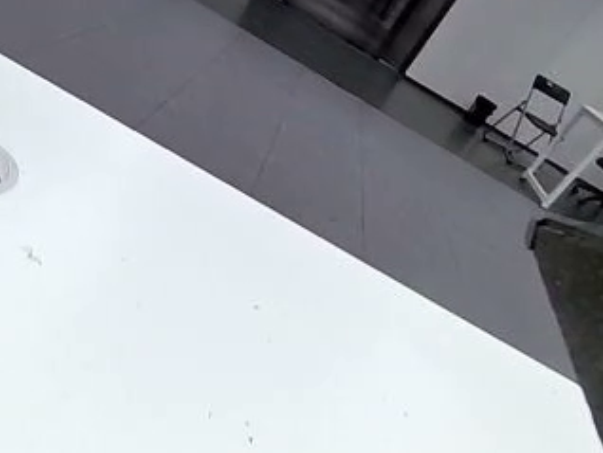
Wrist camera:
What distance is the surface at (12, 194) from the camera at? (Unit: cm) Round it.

29 cm.

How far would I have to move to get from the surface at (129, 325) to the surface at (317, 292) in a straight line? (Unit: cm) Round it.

Straight line: 15 cm.

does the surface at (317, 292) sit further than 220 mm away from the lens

Yes.

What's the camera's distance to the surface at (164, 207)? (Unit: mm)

Its depth is about 365 mm.

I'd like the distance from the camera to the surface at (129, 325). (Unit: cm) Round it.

Close to 27 cm.

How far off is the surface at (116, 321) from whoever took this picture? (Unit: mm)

Looks like 267 mm.

